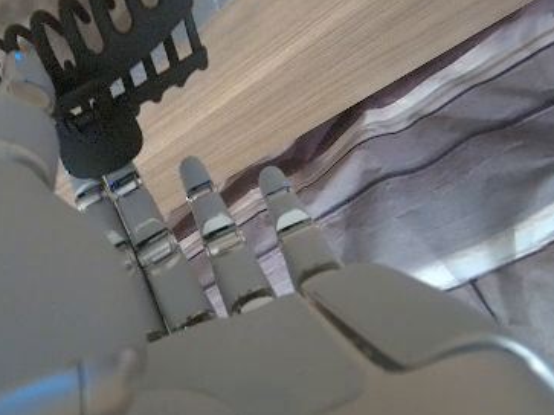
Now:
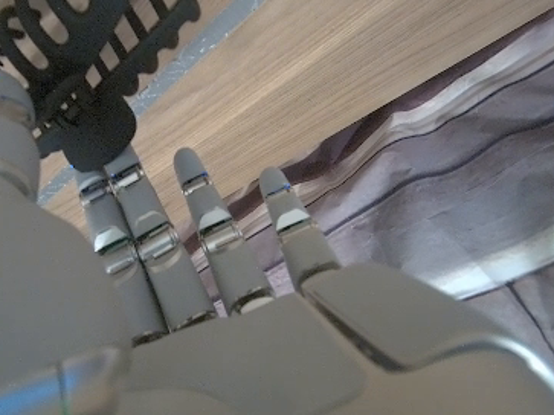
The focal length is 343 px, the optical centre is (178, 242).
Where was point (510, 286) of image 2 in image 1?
[473, 283]
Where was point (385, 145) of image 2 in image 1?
[357, 143]
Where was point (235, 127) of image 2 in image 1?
[207, 126]
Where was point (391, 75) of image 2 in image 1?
[362, 74]
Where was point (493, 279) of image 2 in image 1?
[457, 277]
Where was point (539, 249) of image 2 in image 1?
[500, 248]
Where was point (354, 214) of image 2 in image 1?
[327, 211]
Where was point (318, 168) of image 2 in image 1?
[292, 165]
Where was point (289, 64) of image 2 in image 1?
[257, 66]
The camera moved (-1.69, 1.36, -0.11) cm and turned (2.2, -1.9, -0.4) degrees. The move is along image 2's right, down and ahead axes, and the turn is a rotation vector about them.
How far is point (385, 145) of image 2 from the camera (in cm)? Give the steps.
In image 1: (357, 143)
Lens distortion: small, but non-square pixels can throw off triangulation
Depth by eye ≈ 39.7 cm
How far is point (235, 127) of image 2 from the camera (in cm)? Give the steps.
In image 1: (207, 126)
Lens distortion: small, but non-square pixels can throw off triangulation
Depth by eye ≈ 34.4 cm
